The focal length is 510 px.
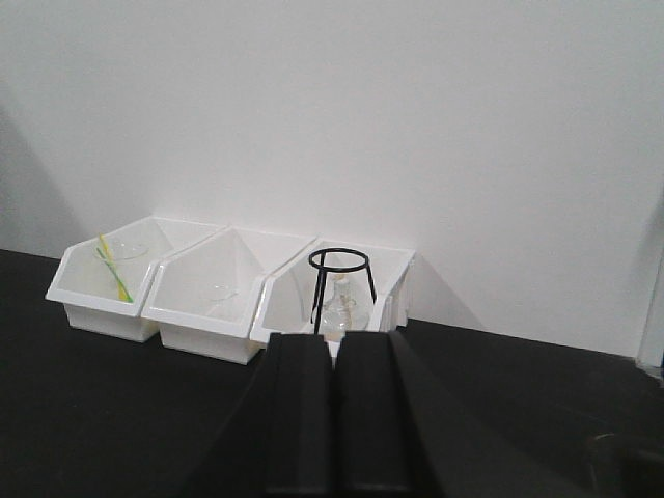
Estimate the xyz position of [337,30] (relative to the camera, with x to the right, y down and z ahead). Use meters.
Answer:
(0.007, -0.280, 0.715)

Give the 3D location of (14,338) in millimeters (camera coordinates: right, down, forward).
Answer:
(-447, 149, 727)

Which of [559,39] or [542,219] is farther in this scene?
[542,219]

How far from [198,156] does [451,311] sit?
1.560 ft

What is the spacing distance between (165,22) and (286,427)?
839 mm

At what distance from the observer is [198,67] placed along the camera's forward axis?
0.803m

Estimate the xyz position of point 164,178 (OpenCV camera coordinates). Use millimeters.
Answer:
(-289, -92, 884)

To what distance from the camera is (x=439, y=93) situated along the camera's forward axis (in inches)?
27.34

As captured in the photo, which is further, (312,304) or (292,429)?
(312,304)

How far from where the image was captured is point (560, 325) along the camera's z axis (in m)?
0.727

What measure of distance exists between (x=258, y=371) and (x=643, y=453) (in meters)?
0.571

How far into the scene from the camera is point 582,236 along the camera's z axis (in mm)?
685

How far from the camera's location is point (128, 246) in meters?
0.834

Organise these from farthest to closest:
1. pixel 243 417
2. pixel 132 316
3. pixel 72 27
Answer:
pixel 72 27, pixel 132 316, pixel 243 417

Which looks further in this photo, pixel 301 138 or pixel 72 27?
pixel 72 27

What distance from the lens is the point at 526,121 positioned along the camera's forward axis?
0.669 m

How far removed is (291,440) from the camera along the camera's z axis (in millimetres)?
79

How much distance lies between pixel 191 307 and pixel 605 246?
0.573 metres

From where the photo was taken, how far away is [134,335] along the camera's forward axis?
0.713 m

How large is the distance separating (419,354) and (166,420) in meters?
0.331

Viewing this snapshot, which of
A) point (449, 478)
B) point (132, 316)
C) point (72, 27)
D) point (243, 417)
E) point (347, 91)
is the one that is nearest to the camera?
point (449, 478)

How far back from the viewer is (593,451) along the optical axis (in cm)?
52.7

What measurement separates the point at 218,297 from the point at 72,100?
17.36 inches
